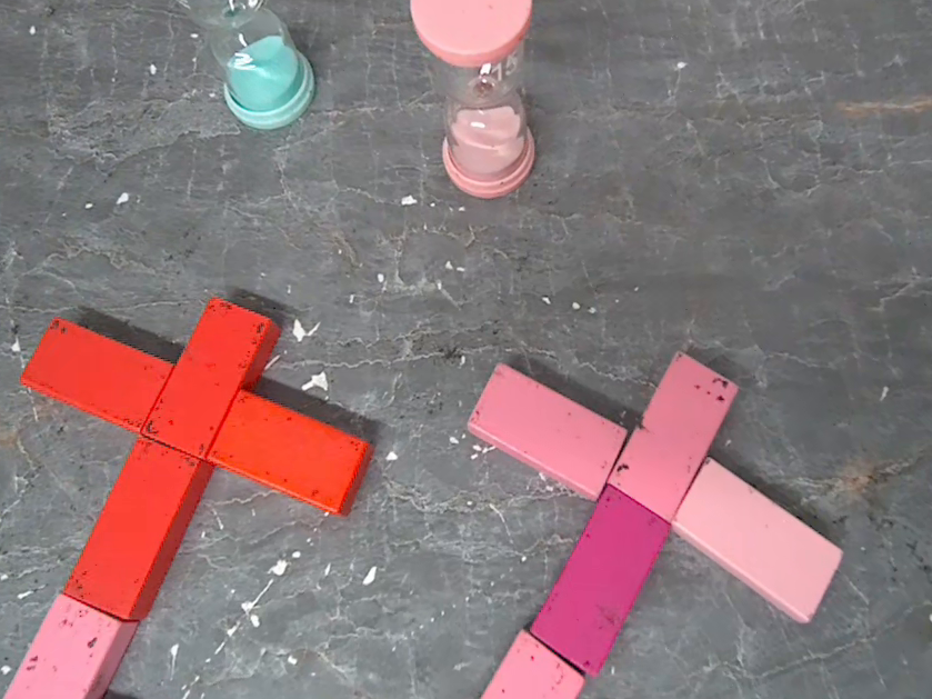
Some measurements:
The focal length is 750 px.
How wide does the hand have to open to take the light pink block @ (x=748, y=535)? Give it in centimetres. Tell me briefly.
Somewhere near 3.0 cm.
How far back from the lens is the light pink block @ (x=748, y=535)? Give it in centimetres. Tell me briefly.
Close to 28.7 cm.
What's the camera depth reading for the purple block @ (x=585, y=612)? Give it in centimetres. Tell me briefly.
Around 28.0 cm.
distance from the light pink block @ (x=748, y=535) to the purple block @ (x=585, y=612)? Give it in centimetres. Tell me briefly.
Approximately 6.8 cm.
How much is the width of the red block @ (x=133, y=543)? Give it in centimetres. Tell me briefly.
Roughly 3.3 cm.
